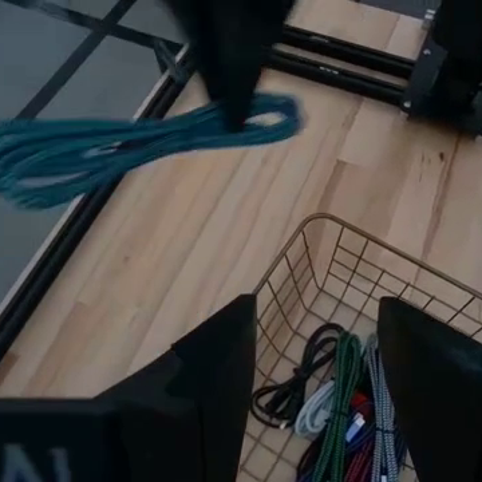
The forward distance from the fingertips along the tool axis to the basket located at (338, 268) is 37.5 centimeters.
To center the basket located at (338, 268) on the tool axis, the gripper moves 5.0 centimeters right and 14.4 centimeters down.
